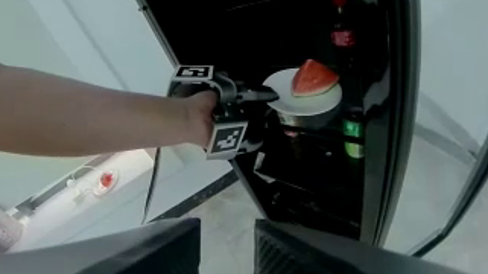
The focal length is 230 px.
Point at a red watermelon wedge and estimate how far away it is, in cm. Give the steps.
Location: (315, 78)
Endpoints: (294, 78), (338, 78)
Apparent size = 338 − 294 = 44 px
Physical size ≈ 8.3 cm
Distance = focal length × physical size / apparent size = 230 × 8.3 / 44 = 43.4 cm
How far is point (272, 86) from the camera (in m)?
0.445
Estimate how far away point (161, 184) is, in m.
1.009
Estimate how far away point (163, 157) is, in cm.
95.8
